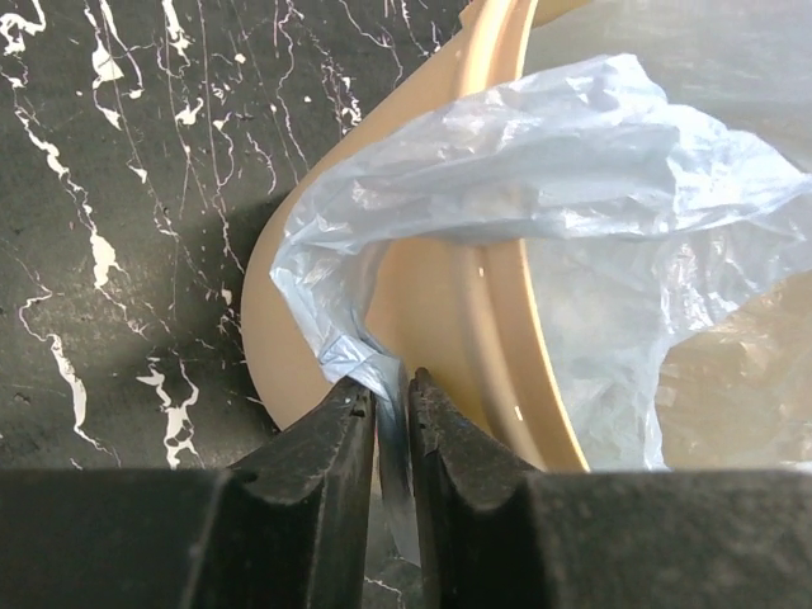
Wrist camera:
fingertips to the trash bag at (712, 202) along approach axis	37 mm
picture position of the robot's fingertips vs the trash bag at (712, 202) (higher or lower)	lower
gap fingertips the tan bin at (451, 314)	26 mm
